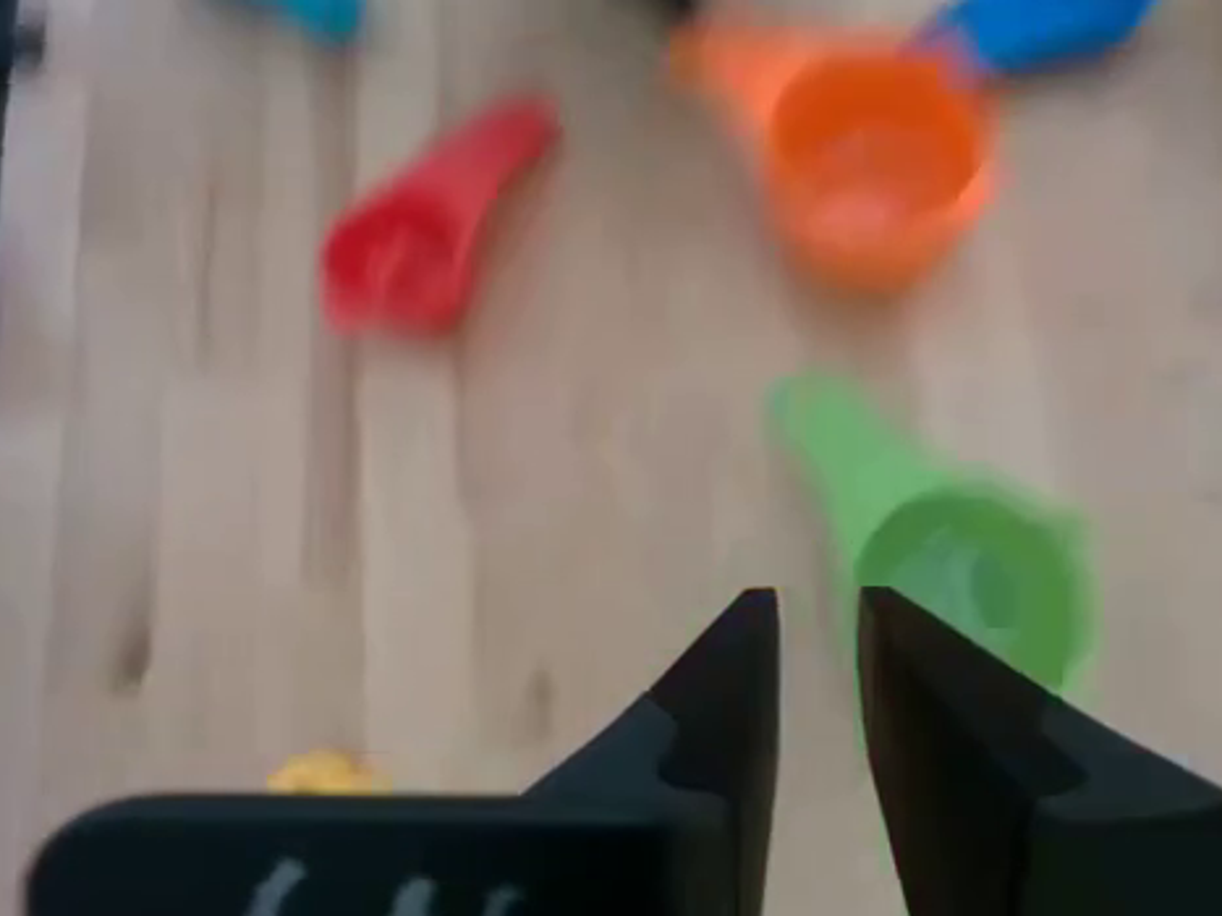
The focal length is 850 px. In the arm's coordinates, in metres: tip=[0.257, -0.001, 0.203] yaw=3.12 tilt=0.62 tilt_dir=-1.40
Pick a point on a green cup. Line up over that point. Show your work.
Green cup: pixel (951, 537)
Going straight down, the gripper lands at: (838, 668)
Error right in the image ≈ 0.040 m
Error up in the image ≈ 0.043 m
Image right, in the arm's axes = (cos(yaw), sin(yaw)) = (cos(3.12), sin(3.12)) = (-1.000, 0.022)
Image up, in the arm's axes = (-sin(yaw), cos(yaw)) = (-0.022, -1.000)
Move = error right × image right + error up × image up = 0.040 × (-1.000, 0.022) + 0.043 × (-0.022, -1.000) = (-0.041, -0.042) m
Goal = tip + move = (0.257, -0.001) + (-0.041, -0.042) = (0.216, -0.043) m
Distance to move = √((-0.041)² + (-0.042)²) = 0.059 m
Already lined up (within 0.02 m)? 0.059 ≥ 0.02, so no
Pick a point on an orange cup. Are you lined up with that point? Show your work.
Orange cup: pixel (851, 113)
Going straight down, the gripper lands at: (838, 668)
Error right in the image ≈ 0.012 m
Error up in the image ≈ 0.212 m
Image right, in the arm's axes = (cos(yaw), sin(yaw)) = (cos(3.12), sin(3.12)) = (-1.000, 0.022)
Image up, in the arm's axes = (-sin(yaw), cos(yaw)) = (-0.022, -1.000)
Move = error right × image right + error up × image up = 0.012 × (-1.000, 0.022) + 0.212 × (-0.022, -1.000) = (-0.017, -0.212) m
Goal = tip + move = (0.257, -0.001) + (-0.017, -0.212) = (0.240, -0.213) m
Distance to move = √((-0.017)² + (-0.212)²) = 0.213 m
Lined up (within 0.02 m)? 0.213 ≥ 0.02, so no
